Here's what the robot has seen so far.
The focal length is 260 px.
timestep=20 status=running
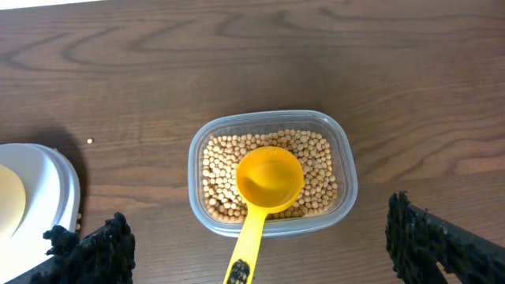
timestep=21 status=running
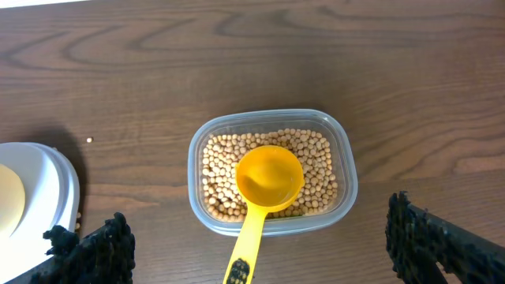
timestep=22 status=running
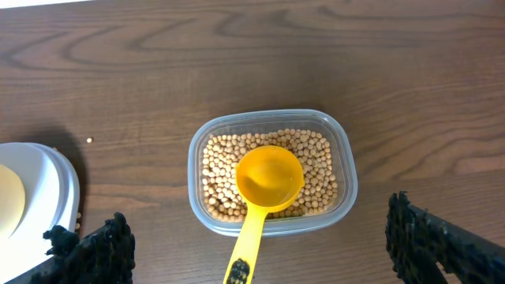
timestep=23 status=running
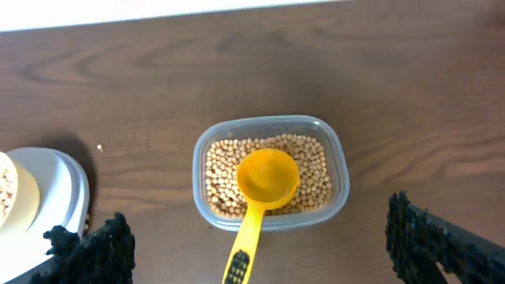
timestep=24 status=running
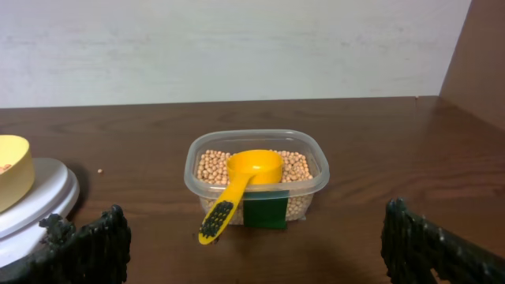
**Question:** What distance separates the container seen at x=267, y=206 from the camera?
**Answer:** 27.0 cm.

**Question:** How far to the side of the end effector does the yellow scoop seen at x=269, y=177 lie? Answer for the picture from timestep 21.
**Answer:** Right: 1.8 cm.

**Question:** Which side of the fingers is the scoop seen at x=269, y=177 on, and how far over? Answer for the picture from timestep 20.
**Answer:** Right: 1.9 cm.

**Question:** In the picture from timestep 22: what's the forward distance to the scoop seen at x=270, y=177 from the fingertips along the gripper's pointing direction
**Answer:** 14.4 cm.

